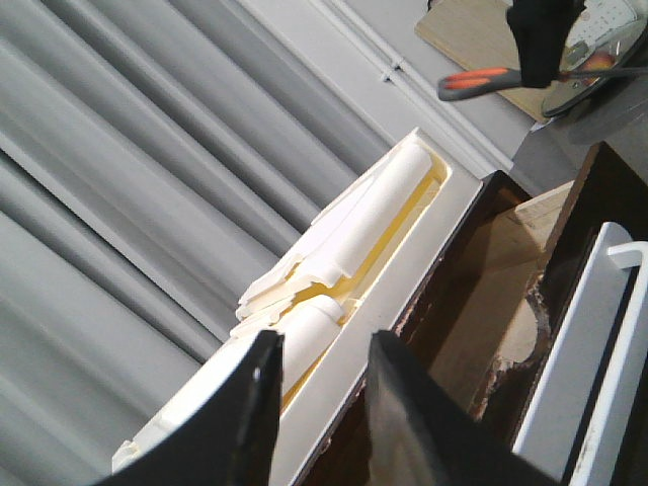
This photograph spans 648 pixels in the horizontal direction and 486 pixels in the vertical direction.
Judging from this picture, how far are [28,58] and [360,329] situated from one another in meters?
0.808

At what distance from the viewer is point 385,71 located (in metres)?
1.118

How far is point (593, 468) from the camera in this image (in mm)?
201

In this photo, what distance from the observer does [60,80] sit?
2.831 feet

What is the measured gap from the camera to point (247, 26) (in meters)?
1.042

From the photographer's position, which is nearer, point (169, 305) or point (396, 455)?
point (396, 455)

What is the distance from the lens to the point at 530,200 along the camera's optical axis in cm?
40.1

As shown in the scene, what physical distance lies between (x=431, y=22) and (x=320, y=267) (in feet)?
3.471

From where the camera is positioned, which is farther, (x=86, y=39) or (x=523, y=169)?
(x=523, y=169)

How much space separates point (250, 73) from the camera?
1026mm

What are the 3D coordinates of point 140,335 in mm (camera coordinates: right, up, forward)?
(-278, -170, 759)

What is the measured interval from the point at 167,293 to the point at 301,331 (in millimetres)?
530

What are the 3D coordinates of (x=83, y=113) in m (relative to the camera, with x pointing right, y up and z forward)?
(-0.391, 0.177, 0.816)

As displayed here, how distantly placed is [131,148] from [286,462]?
67.4cm

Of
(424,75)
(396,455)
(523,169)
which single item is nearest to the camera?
(396,455)

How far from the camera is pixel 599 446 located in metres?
0.205

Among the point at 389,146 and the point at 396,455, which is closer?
the point at 396,455

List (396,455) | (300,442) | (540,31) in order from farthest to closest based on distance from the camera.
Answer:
1. (540,31)
2. (300,442)
3. (396,455)

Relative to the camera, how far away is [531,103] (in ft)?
3.887

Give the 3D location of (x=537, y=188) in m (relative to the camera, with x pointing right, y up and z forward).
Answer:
(0.376, 0.060, 0.889)

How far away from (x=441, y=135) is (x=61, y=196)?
77.8 cm

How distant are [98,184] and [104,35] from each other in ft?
0.936

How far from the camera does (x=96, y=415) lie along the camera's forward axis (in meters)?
0.716
